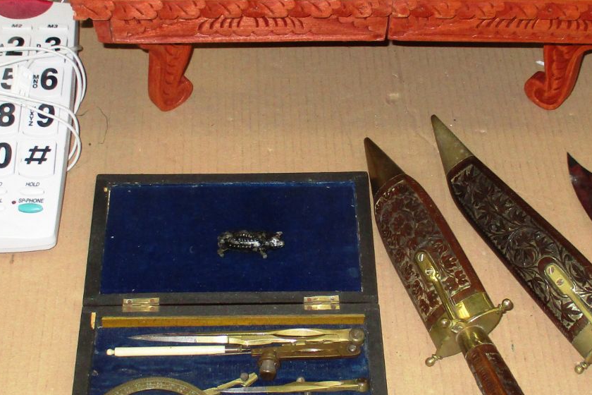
Find the depth of the wooden drawing instrument case @ 228,298. In centimeters, please. No need to be exact. Return JSON.
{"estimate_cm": 74}
Camera-to-curved blade knife @ 560,298 range? In centimeters, please. No need to be exact. Return JSON.
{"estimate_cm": 72}
What's the depth of the surface at 170,278 in this frame? In centimeters, please. No need to be exact. Return JSON.
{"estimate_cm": 76}
How far apart are the curved blade knife @ 560,298 and the wooden drawing instrument case @ 228,298 in real space, point to point? In centimeters, please. No need to be exact. Return JSON.
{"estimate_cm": 23}
The surface at 32,357 — depth? In centimeters, please. No need to be exact. Return JSON.
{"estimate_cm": 74}
What's the camera depth reading for the surface at 203,247? In centimeters, please. No need to be exact. Return JSON.
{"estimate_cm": 77}
Where along the depth axis is the surface at 108,305, counting from the camera? In centimeters, please. No need to be exact. Return JSON.
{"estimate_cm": 74}
